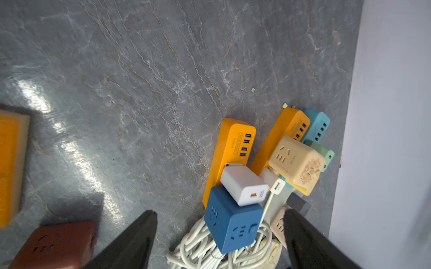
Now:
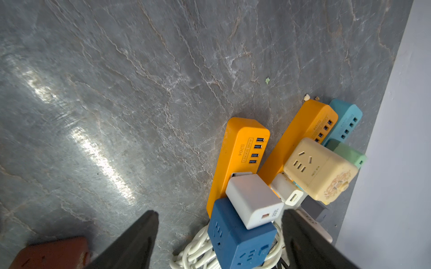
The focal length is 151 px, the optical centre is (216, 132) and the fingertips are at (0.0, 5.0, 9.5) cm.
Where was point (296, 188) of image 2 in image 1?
[279, 177]
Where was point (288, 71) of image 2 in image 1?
[269, 83]
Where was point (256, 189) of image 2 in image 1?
[245, 174]
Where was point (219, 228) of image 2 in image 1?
[215, 210]
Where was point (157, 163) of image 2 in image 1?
[163, 153]
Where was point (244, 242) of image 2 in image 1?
[236, 215]
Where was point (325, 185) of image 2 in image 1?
[300, 170]
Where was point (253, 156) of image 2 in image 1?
[243, 150]
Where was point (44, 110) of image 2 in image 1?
[82, 102]
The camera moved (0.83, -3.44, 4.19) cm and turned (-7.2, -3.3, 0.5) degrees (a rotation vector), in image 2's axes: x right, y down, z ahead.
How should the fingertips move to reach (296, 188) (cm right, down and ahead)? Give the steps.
Same point in image 1: (279, 177)
Lens distortion: small
Corrected for the turn = (279, 177) rotated by (7.2, 3.3, -0.5) degrees = (288, 157)
Parallax in y = 157 − 188 = -31 px
Pixels from centre = 157 − 132 = 25 px
Depth = (focal length × move down − pixels from centre × move ahead) / parallax = (151 × (-3.44) − 25 × 4.19) / (-31) = (-519.44 − 104.75) / (-31) = -624.19 / (-31) = 20.1 cm
Right of the camera ≈ 10.6 cm
Down from the camera ≈ 7.0 cm
Offset = (right, down, depth) − fingertips = (10.6, 7.0, 20.1) − (0.0, 5.0, 9.5) = (10.6, 2.0, 10.6) cm
If I closed now, would that point be between the fingertips? no
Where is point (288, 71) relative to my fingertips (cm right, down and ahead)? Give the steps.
Same point in image 1: (269, 83)
Lens distortion: small, but non-square pixels can throw off triangulation
Estimated depth ≈ 20.4 cm
Right of the camera ≈ 9.7 cm
Down from the camera ≈ -7.8 cm
Offset = (right, down, depth) − fingertips = (9.7, -7.8, 20.4) − (0.0, 5.0, 9.5) = (9.7, -12.8, 10.9) cm
If I closed now, would that point be between the fingertips? no
